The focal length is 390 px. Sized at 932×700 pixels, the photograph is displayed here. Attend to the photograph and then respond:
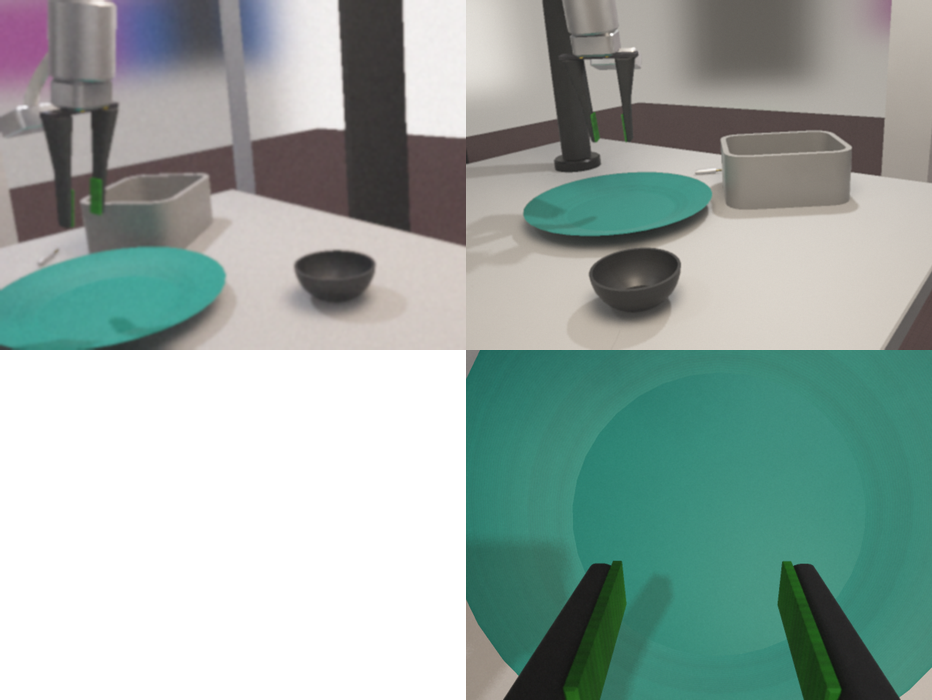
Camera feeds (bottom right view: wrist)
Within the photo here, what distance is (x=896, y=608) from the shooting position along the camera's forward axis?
0.20 meters

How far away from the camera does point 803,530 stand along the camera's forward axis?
0.656 ft

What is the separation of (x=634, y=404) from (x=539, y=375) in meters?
0.04

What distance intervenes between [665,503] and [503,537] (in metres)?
0.08

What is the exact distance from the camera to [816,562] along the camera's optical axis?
0.20 meters

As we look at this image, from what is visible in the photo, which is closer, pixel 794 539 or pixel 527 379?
pixel 527 379

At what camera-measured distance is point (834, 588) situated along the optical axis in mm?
209

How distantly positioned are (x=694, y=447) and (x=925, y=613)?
0.474 ft

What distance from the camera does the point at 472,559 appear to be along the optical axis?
0.625 ft

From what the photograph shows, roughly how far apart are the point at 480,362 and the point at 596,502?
0.08 m

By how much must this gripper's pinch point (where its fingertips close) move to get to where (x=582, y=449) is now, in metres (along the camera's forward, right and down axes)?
(0.087, -0.058, -0.052)

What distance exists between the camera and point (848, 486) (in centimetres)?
19.3

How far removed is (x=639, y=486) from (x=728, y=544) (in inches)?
2.17

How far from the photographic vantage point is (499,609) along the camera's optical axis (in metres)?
0.20

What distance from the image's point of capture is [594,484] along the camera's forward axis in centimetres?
19.5

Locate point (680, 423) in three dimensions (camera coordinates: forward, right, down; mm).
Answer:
(187, -9, -49)

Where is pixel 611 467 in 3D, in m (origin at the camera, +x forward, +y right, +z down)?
(0.193, -0.044, -0.029)

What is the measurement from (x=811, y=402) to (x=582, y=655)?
6.21 inches

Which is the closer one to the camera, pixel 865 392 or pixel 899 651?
pixel 865 392

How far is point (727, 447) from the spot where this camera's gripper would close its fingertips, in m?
0.10

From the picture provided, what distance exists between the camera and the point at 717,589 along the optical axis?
0.689 feet

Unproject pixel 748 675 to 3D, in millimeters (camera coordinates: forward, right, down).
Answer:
(220, 28, 86)

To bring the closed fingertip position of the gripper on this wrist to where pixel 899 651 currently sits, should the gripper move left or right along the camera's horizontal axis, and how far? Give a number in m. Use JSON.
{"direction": "right", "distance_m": 0.105}
